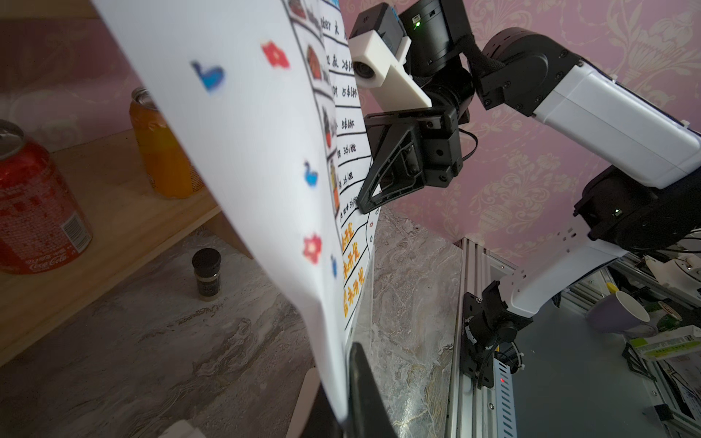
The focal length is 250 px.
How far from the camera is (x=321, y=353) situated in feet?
0.207

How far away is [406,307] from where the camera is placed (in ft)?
1.895

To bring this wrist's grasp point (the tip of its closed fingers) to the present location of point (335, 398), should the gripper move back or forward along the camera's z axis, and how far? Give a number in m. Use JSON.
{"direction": "back", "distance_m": 0.030}

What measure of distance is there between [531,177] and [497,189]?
0.083 metres

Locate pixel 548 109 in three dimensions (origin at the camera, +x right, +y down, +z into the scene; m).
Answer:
(0.209, -0.103, 0.255)

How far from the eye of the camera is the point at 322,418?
6.1 cm

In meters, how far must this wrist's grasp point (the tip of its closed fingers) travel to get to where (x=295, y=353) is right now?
0.404

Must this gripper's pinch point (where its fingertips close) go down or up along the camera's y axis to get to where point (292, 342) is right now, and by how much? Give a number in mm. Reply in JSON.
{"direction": "down", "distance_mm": 170}

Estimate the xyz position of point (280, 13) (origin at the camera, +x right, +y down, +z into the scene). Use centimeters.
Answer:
(-1.4, -4.0, 5.2)

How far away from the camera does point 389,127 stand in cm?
23.2

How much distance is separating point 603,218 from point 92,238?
0.621 m

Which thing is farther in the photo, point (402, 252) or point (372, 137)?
point (402, 252)

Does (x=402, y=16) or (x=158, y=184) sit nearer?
(x=402, y=16)

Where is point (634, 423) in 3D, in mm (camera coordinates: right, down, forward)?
(647, 440, 553)

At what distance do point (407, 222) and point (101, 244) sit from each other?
2.280ft

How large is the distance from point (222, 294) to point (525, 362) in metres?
0.689

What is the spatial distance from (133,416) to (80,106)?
1.387 ft

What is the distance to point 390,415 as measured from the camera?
1.388 feet

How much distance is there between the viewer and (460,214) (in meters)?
0.791

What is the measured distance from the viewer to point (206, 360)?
398 millimetres

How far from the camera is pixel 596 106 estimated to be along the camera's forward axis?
0.814 feet

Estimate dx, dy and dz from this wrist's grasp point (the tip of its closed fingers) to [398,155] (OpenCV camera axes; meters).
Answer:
(0.048, -0.103, 0.138)

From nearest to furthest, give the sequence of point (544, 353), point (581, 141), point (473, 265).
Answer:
point (581, 141) → point (544, 353) → point (473, 265)

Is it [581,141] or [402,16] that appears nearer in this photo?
[402,16]

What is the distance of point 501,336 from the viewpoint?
1.623 ft

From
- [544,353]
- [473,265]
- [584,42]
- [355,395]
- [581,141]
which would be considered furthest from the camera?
[473,265]

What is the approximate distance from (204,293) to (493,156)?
746 mm
